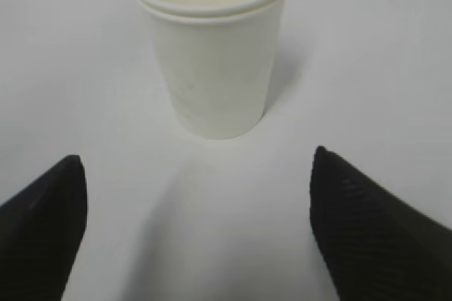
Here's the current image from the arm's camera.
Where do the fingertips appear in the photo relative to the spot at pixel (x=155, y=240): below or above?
Above
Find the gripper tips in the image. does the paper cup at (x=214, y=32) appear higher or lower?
Higher
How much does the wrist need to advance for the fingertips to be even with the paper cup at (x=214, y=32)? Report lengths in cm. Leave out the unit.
5.9
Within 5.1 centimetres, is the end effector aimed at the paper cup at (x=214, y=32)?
Yes
